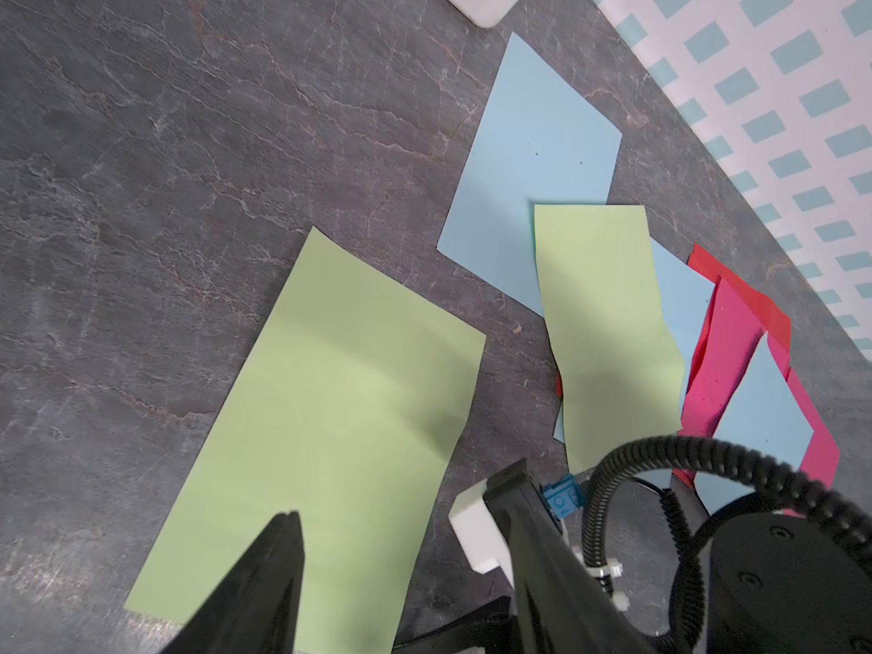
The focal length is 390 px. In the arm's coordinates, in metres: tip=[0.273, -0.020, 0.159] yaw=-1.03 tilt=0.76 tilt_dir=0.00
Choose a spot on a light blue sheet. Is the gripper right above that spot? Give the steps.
Light blue sheet: pixel (544, 145)
Spot straight below the gripper: (291, 452)
Offset right in the image ≈ 0.206 m
Offset up in the image ≈ 0.228 m
Image right, in the arm's axes = (cos(yaw), sin(yaw)) = (cos(-1.03), sin(-1.03)) = (0.515, -0.857)
Image up, in the arm's axes = (-sin(yaw), cos(yaw)) = (0.857, 0.515)
Move = offset right × image right + offset up × image up = 0.206 × (0.515, -0.857) + 0.228 × (0.857, 0.515) = (0.301, -0.059) m
Goal = tip + move = (0.273, -0.020) + (0.301, -0.059) = (0.574, -0.079) m
Length of the move = √(0.301² + (-0.059)²) = 0.307 m
Lined up (within 0.02 m)? 0.307 ≥ 0.02, so no
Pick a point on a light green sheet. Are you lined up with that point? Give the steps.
Light green sheet: pixel (338, 426)
Spot straight below the gripper: (291, 452)
Offset right in the image ≈ 0.027 m
Offset up in the image ≈ 0.012 m
Image right, in the arm's axes = (cos(yaw), sin(yaw)) = (cos(-1.03), sin(-1.03)) = (0.515, -0.857)
Image up, in the arm's axes = (-sin(yaw), cos(yaw)) = (0.857, 0.515)
Move = offset right × image right + offset up × image up = 0.027 × (0.515, -0.857) + 0.012 × (0.857, 0.515) = (0.024, -0.017) m
Goal = tip + move = (0.273, -0.020) + (0.024, -0.017) = (0.297, -0.037) m
Length of the move = √(0.024² + (-0.017)²) = 0.029 m
Lined up (within 0.02 m)? 0.029 ≥ 0.02, so no
